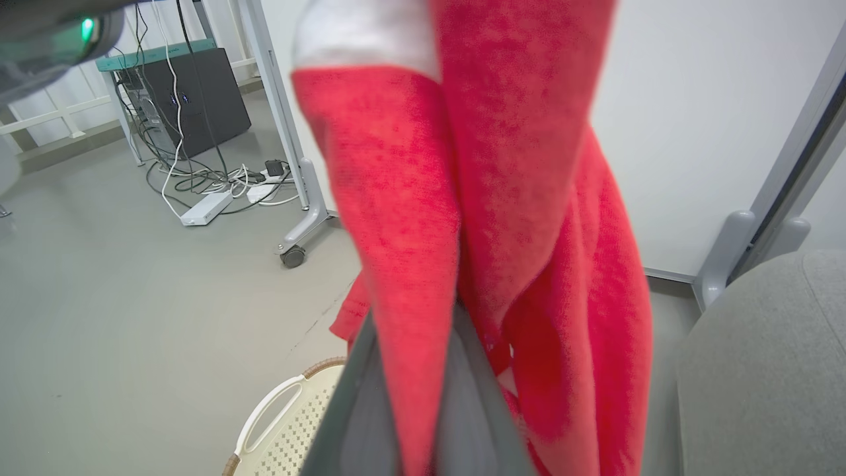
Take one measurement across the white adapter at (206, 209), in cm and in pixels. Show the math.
Physical size ≈ 20.6 cm
Endpoints: (187, 225), (229, 191)
Size in the image = √((229 − 187)² + (225 − 191)²) = 54 px
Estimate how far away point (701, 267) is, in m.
0.612
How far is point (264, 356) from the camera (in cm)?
65.5
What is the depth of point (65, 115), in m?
1.747
